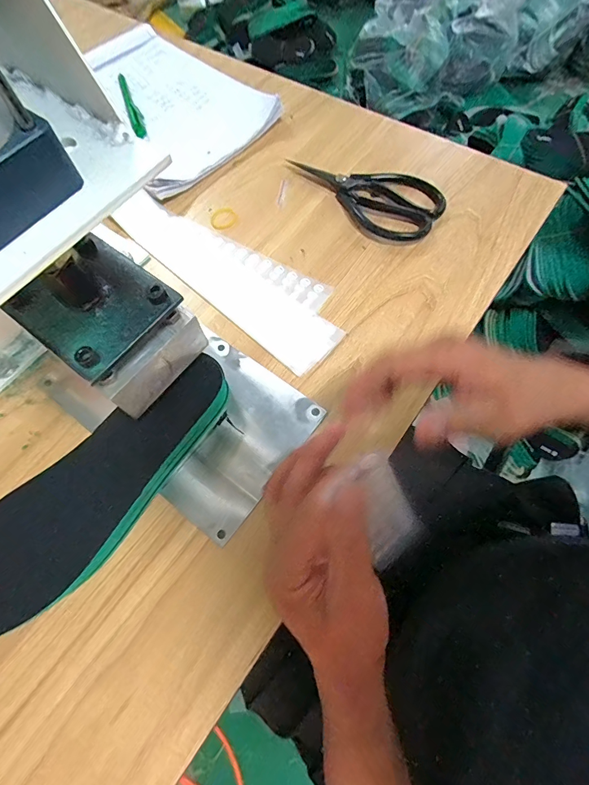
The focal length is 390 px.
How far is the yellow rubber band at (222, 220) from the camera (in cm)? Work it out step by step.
Edge pixels: (210, 219), (237, 219)
True size across the view ≈ 3.2 cm
Size in the image = 237 − 210 = 27 px
Distance = focal length × true size ÷ size in the image = 390 × 3.2 ÷ 27 = 46.2 cm
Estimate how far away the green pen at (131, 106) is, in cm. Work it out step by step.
Edge pixels: (120, 73), (143, 139)
True size across the view ≈ 9.3 cm
Size in the image = √((143 − 120)² + (139 − 73)²) = 70 px
Distance = focal length × true size ÷ size in the image = 390 × 9.3 ÷ 70 = 51.8 cm
